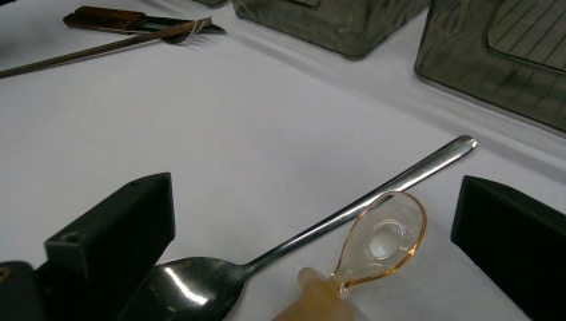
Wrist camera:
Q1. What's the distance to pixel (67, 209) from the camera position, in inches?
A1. Its depth is about 6.6 inches.

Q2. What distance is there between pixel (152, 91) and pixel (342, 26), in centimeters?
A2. Looks like 15.2 centimeters.

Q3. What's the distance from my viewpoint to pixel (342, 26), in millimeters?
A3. Looks like 204 millimeters.

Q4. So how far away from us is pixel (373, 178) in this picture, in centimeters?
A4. The camera is 15.0 centimeters from pixel (373, 178).

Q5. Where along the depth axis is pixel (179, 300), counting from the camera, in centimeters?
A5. Estimated at 11.2 centimeters.

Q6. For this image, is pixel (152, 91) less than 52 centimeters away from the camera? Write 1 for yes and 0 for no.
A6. 1

